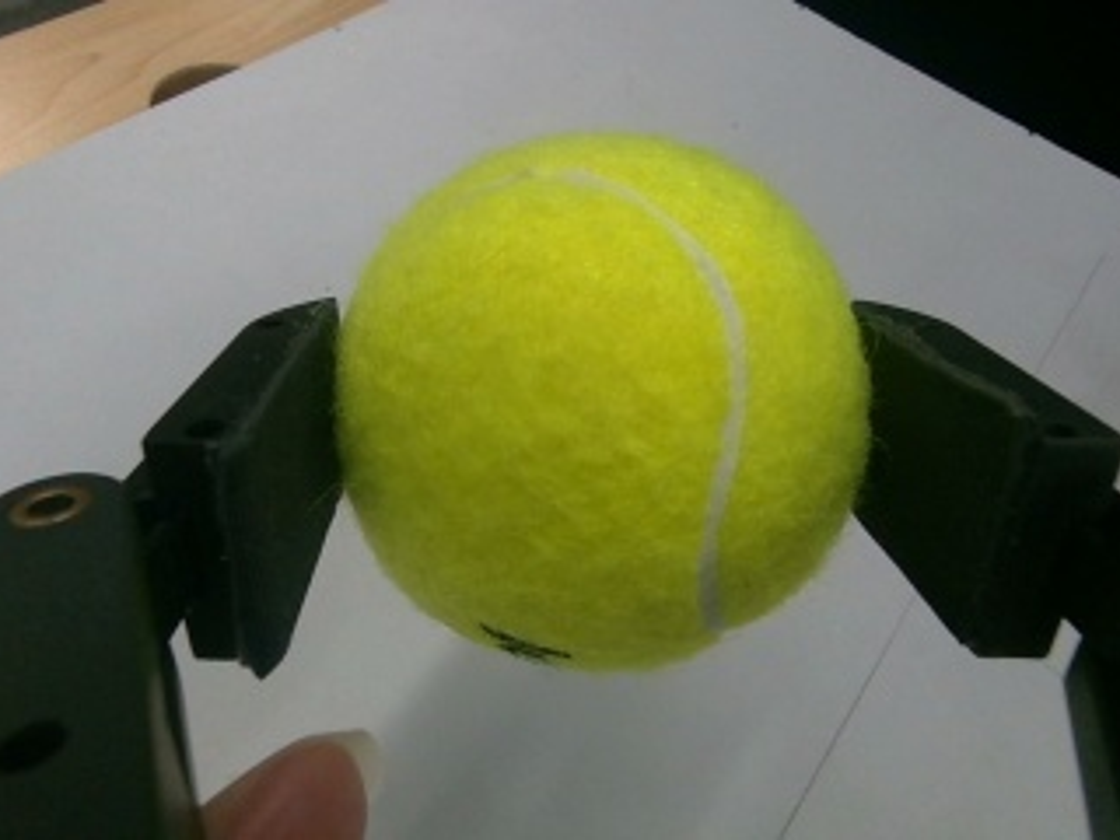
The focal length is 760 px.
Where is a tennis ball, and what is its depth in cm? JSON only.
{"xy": [600, 369], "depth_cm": 8.0}
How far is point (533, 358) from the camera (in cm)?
8.1
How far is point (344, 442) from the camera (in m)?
0.100
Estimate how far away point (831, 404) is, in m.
0.088
